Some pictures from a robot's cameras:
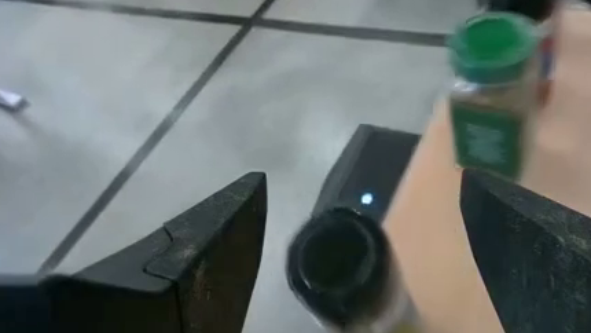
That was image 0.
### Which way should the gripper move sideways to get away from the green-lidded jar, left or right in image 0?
Left.

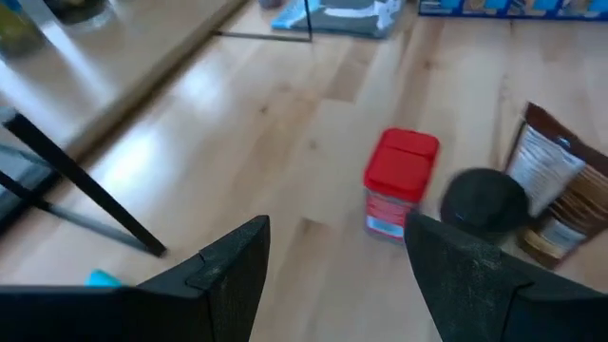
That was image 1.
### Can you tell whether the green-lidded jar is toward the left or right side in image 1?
Left.

